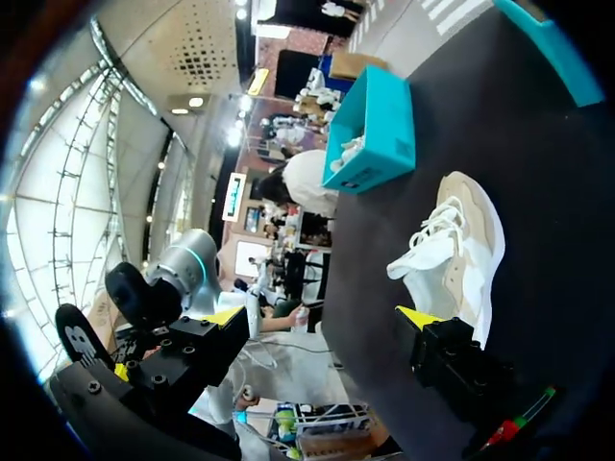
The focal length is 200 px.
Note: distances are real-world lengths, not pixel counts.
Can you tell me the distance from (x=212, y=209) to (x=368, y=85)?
7412 mm

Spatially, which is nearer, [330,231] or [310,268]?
[310,268]

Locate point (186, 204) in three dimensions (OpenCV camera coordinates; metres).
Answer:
(-4.709, -1.130, 5.920)

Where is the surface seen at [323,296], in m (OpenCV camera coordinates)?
(0.018, 0.490, 1.603)

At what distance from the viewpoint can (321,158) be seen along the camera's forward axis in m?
1.24

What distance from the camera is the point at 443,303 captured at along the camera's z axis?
245 millimetres

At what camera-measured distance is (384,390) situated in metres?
0.38

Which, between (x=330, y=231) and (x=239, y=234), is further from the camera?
(x=239, y=234)

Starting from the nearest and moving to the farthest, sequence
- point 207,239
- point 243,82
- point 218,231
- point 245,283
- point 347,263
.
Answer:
point 207,239 → point 347,263 → point 245,283 → point 243,82 → point 218,231

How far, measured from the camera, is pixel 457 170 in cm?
29.6

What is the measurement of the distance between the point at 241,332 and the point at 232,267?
7.58m

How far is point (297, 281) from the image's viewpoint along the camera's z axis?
1.48 meters

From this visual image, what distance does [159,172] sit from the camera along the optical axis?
15.186ft

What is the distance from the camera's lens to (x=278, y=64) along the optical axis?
13.804ft

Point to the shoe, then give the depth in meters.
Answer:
(456, 254), 0.194 meters

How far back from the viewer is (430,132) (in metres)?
0.37

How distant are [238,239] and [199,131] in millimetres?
4150

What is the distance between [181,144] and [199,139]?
28.77 inches
